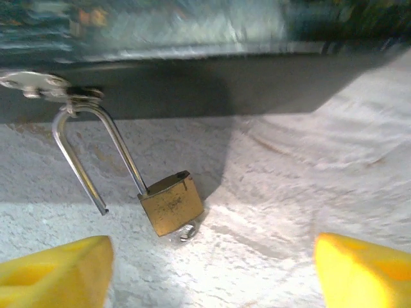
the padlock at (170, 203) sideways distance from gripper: Left by 2.1 cm
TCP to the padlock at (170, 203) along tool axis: 3.7 cm
